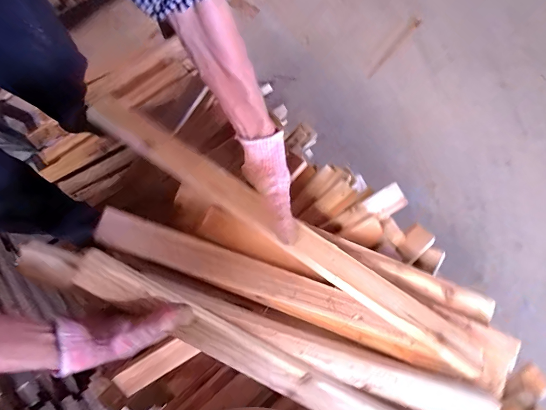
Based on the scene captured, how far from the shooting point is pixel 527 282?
5.048ft

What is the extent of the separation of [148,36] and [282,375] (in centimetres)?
189.3

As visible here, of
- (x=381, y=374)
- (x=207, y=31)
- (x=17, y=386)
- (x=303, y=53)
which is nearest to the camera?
(x=207, y=31)

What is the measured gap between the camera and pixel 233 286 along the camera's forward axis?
17.41 inches

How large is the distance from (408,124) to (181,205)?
1568 mm

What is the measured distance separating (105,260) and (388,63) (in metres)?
1.833

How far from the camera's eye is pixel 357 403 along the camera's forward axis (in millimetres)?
432

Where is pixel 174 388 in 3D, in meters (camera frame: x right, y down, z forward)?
(-0.163, 0.305, 0.566)

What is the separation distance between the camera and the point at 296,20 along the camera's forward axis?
1.919 m

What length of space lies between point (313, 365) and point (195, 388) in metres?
0.244

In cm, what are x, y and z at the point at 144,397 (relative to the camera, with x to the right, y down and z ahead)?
(-24.3, 36.5, 64.3)

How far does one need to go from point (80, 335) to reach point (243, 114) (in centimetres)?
31.3

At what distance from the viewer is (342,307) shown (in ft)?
1.480

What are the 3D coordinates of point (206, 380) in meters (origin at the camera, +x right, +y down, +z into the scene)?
(-0.111, 0.294, 0.571)

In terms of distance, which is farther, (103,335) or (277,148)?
(277,148)

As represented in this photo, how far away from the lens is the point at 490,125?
1.699m

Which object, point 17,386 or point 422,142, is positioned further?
point 422,142

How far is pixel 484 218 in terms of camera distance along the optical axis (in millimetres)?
1534

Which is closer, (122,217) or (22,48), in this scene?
(122,217)

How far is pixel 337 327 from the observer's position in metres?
0.469

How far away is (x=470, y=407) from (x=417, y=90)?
166.3 centimetres

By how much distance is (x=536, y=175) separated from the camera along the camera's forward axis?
162.9 cm

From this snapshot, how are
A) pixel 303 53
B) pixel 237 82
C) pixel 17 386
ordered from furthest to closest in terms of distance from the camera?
pixel 303 53 > pixel 17 386 > pixel 237 82
